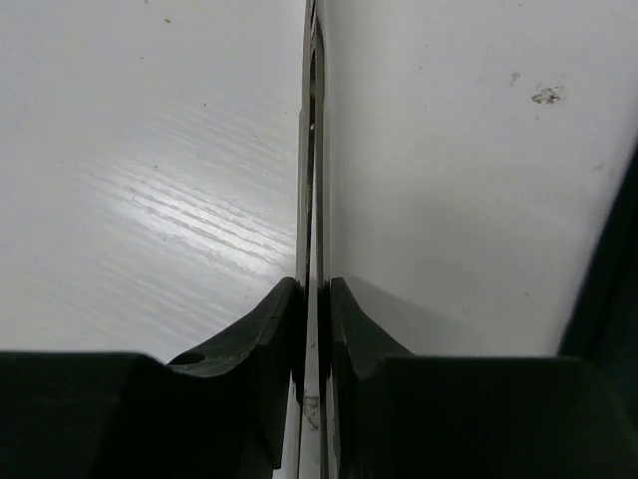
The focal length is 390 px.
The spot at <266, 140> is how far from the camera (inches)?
approximately 6.4 in
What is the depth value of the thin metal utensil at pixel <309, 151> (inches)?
approximately 6.4 in
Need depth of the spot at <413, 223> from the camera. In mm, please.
approximately 162 mm
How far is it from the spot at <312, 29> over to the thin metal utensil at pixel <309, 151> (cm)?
approximately 5.2 cm
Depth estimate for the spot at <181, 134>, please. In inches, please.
approximately 6.4 in
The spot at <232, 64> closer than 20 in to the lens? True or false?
true
